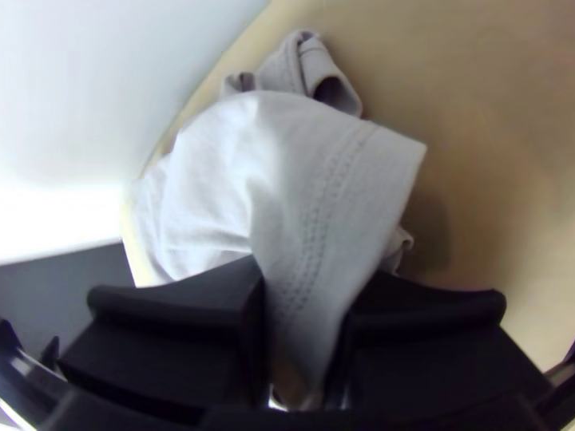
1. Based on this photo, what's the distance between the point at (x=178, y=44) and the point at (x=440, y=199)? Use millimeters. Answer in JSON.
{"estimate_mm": 215}
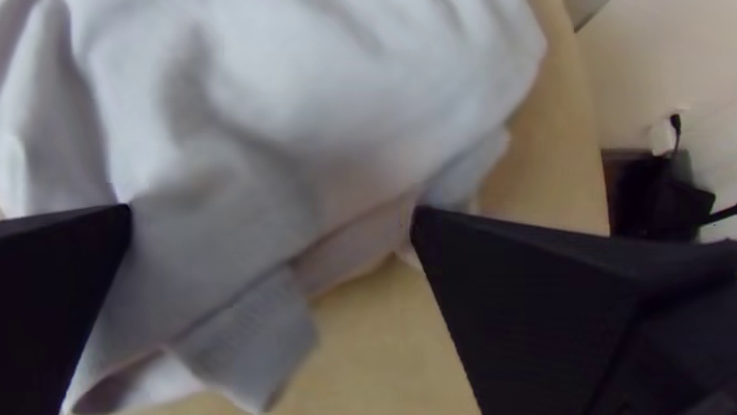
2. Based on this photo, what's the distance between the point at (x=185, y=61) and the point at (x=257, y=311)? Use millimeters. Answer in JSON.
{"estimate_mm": 63}
